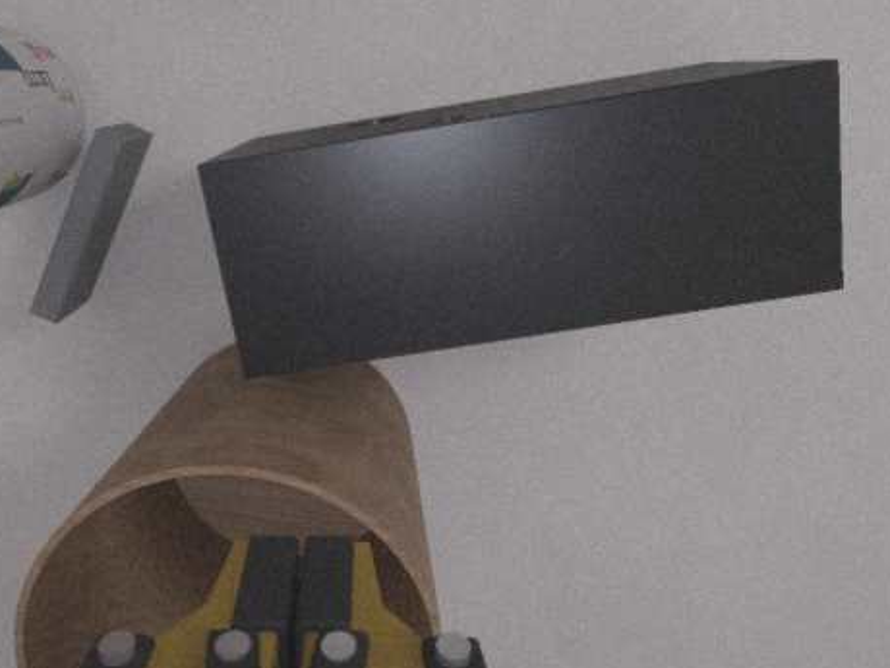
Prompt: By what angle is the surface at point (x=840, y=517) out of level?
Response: Approx. 0°

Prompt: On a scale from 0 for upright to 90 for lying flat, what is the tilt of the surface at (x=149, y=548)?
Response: Approx. 3°

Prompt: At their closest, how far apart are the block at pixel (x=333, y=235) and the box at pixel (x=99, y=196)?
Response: Approx. 3 centimetres

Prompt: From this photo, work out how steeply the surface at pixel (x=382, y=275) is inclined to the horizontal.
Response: Approx. 0°

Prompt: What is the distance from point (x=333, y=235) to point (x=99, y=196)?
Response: Approx. 8 centimetres

